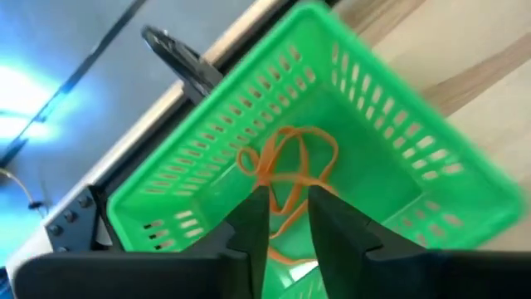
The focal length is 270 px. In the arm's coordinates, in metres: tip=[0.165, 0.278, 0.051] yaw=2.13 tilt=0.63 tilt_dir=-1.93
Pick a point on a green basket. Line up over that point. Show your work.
Green basket: pixel (348, 158)
Spot straight below the gripper: (322, 195)
Error right in the picture: about 0.016 m
Error up in the picture: about 0.022 m
Picture right, in the arm's axes = (cos(yaw), sin(yaw)) = (cos(2.13), sin(2.13)) = (-0.531, 0.848)
Picture up, in the arm's axes = (-sin(yaw), cos(yaw)) = (-0.848, -0.531)
Move = error right * picture right + error up * picture up = 0.016 * (-0.531, 0.848) + 0.022 * (-0.848, -0.531) = (-0.027, 0.002) m
New position = tip + move = (0.165, 0.278) + (-0.027, 0.002) = (0.138, 0.280) m
Length of the move = sqrt((-0.027)^2 + 0.002^2) = 0.027 m
Already lined up (within 0.02 m)? 0.027 >= 0.02, so no
